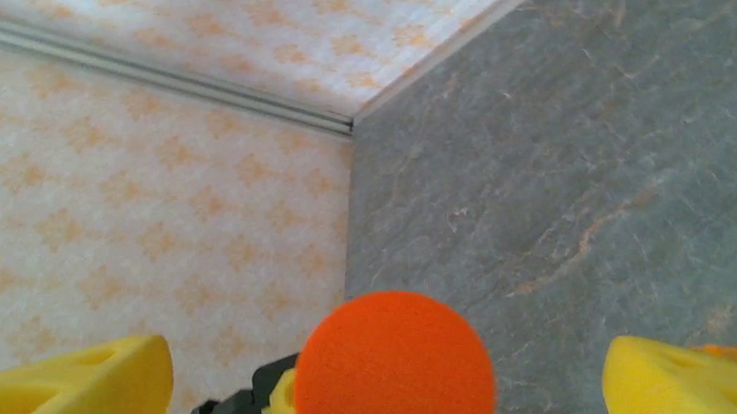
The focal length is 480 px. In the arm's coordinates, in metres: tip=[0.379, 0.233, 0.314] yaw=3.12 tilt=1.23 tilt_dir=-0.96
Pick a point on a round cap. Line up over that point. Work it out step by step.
Round cap: pixel (395, 379)
Where the gripper would land: right of the picture
Error right in the picture ≈ -0.024 m
Error up in the picture ≈ -0.003 m
Picture right, in the arm's axes = (cos(yaw), sin(yaw)) = (cos(3.12), sin(3.12)) = (-1.000, 0.022)
Picture up, in the arm's axes = (-sin(yaw), cos(yaw)) = (-0.022, -1.000)
Move = error right · picture right + error up · picture up = -0.024 · (-1.000, 0.022) + (-0.003) · (-0.022, -1.000) = (0.024, 0.002) m
Goal = tip + move = (0.379, 0.233) + (0.024, 0.002) = (0.403, 0.235) m
Length of the move = √(0.024² + 0.002²) = 0.024 m
Lined up already (within 0.02 m)? 0.024 ≥ 0.02, so no
